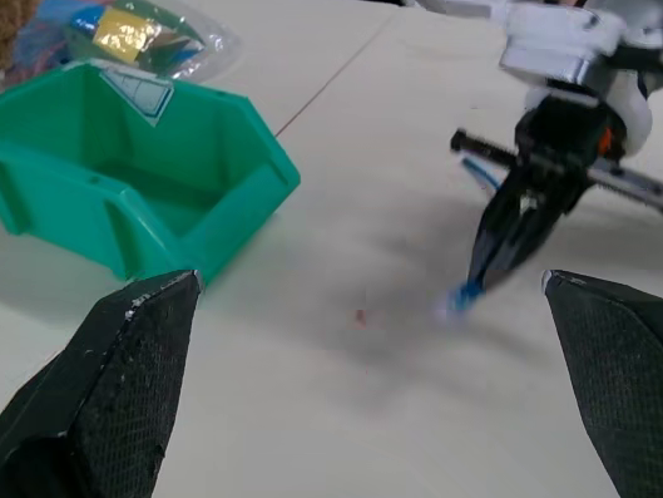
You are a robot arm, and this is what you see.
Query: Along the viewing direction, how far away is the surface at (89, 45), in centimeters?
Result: 43.8 centimeters
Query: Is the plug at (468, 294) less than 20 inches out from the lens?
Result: yes
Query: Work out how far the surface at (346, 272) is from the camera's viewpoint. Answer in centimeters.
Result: 29.7 centimeters
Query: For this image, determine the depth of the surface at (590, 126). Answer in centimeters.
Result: 23.7 centimeters
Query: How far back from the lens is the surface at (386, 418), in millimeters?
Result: 230 millimeters
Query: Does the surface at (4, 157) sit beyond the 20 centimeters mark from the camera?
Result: yes
